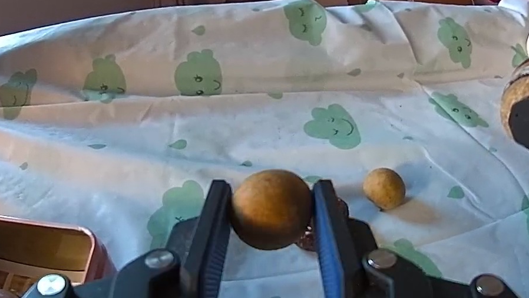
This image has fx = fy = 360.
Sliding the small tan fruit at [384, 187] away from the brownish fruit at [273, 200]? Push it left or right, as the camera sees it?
Right.
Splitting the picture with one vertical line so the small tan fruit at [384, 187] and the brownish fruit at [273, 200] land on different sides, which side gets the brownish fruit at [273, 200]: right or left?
Left.
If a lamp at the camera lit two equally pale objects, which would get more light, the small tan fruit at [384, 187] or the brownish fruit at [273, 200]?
The brownish fruit.
